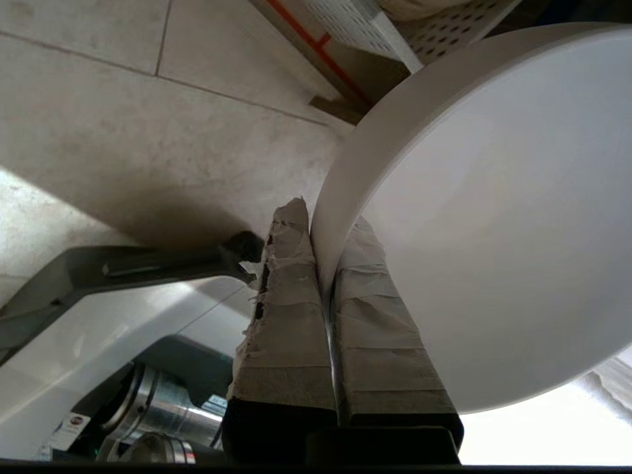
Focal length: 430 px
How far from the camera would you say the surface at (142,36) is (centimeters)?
54.2 cm
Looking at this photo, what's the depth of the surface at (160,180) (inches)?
24.7 in
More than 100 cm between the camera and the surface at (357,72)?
no
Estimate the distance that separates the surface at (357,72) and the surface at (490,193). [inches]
19.4 in
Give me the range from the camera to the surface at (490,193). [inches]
6.1 in
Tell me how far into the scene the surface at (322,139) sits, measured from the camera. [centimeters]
70.2 cm
